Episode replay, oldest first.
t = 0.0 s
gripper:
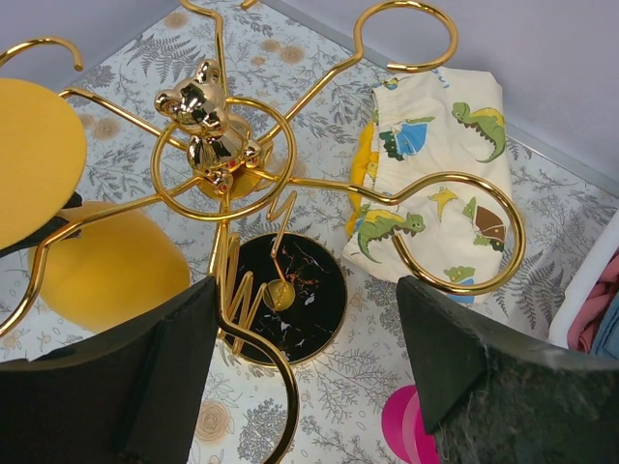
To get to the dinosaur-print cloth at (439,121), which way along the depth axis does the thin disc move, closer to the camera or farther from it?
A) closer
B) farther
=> B
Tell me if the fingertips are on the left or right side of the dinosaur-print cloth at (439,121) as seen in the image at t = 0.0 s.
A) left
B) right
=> A
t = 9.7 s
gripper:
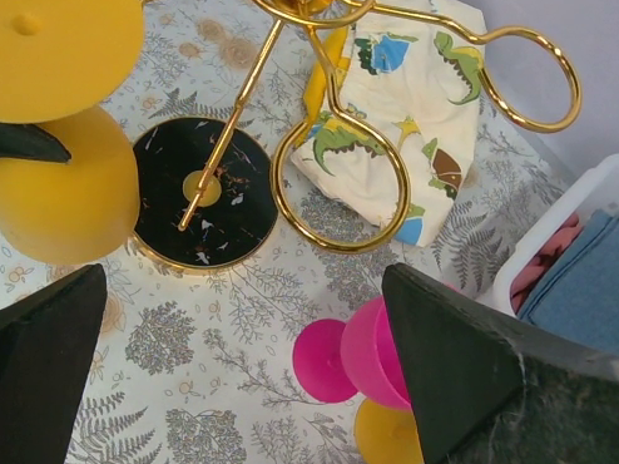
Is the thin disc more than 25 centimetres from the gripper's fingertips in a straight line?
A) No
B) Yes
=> A
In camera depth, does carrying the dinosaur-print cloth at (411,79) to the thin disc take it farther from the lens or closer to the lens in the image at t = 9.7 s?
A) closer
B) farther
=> A
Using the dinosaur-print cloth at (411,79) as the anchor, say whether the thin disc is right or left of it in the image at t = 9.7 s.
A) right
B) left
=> B
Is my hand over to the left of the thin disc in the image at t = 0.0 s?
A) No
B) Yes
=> A
